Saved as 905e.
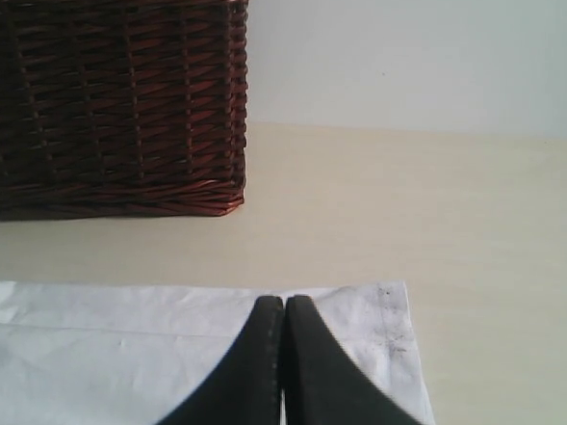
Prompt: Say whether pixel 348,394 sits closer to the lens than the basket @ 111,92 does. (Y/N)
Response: Y

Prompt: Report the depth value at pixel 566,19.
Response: 0.570 m

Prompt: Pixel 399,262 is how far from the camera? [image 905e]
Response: 0.431 m

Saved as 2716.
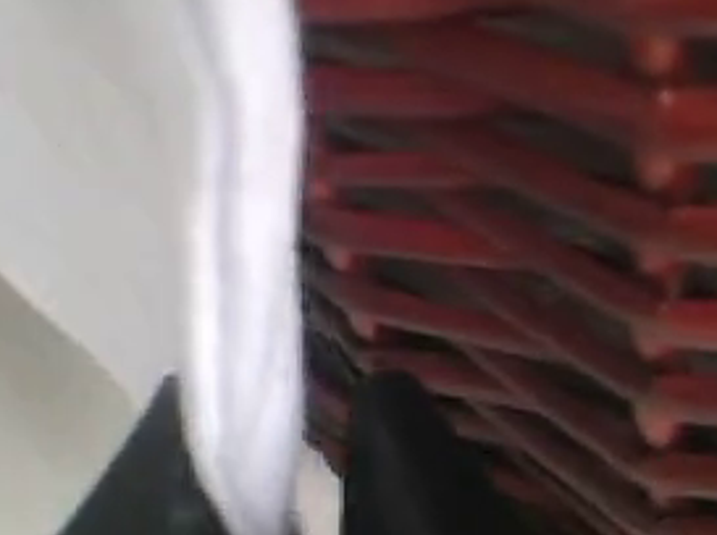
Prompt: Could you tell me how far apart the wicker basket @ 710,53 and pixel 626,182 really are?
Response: 0.018 m

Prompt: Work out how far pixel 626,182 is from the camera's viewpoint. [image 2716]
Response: 0.117 m

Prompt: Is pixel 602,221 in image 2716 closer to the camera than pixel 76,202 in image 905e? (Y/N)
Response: Y

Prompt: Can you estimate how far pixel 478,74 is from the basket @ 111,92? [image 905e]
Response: 0.463 m

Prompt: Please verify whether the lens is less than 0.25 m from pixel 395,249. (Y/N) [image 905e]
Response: N

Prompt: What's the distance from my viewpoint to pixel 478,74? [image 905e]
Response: 0.618 m

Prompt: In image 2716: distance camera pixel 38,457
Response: 0.259 m

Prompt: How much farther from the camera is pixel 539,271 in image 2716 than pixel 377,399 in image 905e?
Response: 0.062 m

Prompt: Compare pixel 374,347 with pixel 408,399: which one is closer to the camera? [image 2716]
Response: pixel 408,399

